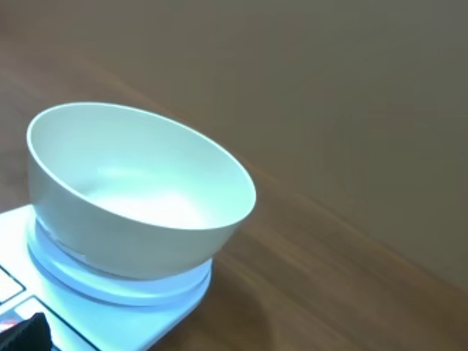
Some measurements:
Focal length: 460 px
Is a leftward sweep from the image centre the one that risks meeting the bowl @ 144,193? yes
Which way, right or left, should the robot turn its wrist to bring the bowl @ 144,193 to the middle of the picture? left
